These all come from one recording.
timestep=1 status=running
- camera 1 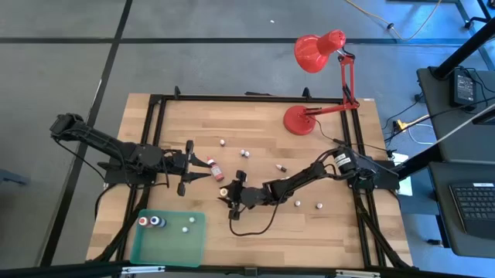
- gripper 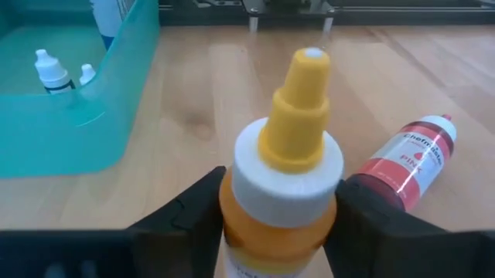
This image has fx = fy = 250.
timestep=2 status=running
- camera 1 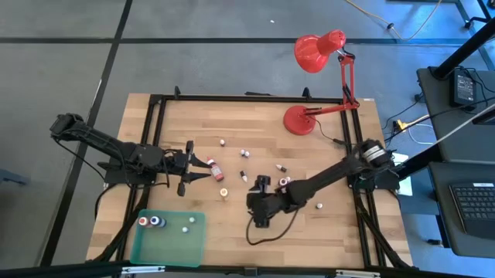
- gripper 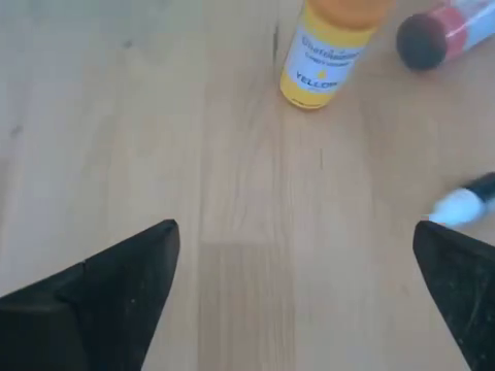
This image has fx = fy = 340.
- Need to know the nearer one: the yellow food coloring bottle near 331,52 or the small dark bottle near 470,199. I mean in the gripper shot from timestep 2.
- Going with the yellow food coloring bottle.
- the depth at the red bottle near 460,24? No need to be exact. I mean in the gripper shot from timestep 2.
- Around 19 cm.
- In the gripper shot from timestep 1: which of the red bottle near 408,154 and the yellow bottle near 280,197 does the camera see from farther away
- The red bottle is the more distant one.
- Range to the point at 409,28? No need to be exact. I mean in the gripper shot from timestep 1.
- Maybe 37 cm.
